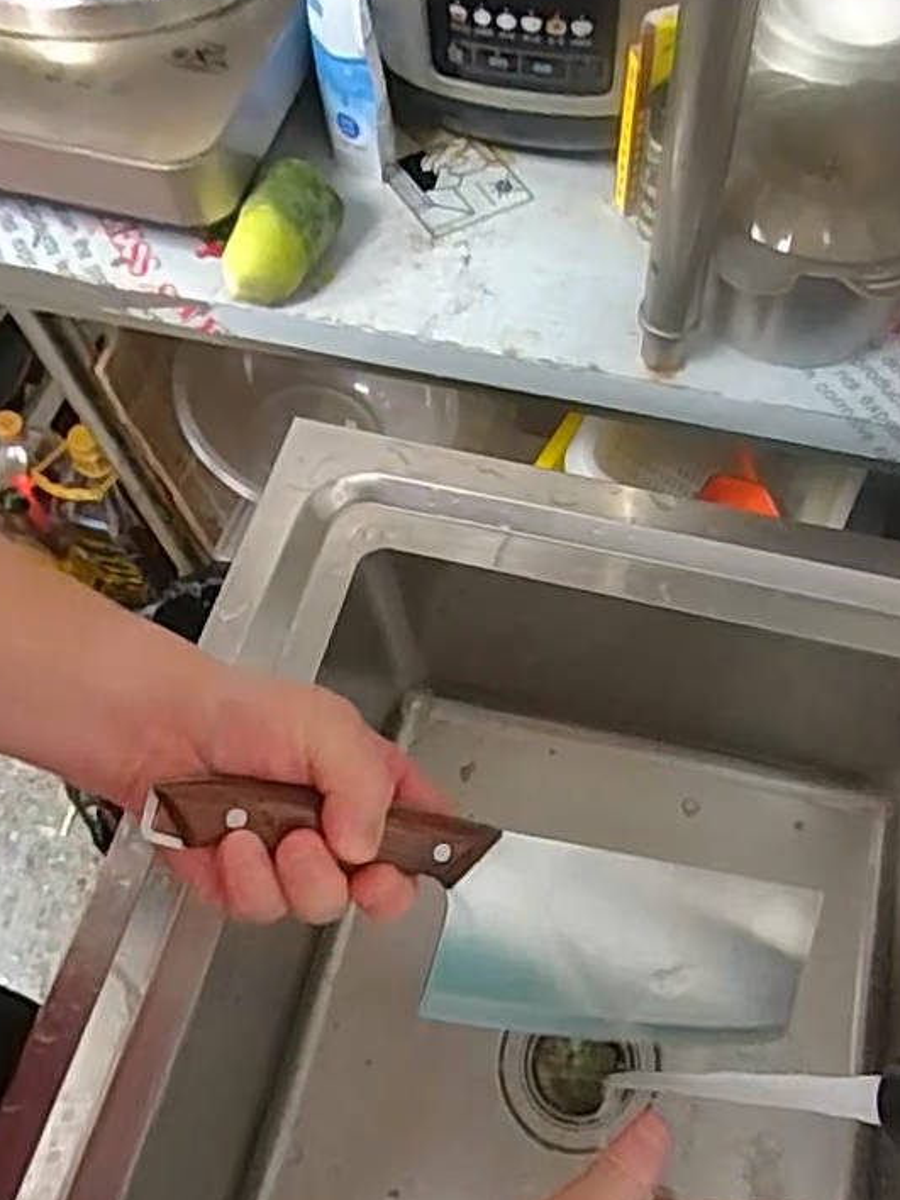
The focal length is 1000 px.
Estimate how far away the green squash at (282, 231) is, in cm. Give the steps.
Opposite edges: (313, 165), (243, 303)
True span ~ 10.6 cm
Span in the image = sqrt((313 - 243)**2 + (303 - 165)**2) = 155 px
Distance = focal length * true span / span in the image = 1000 * 10.6 / 155 = 68.4 cm
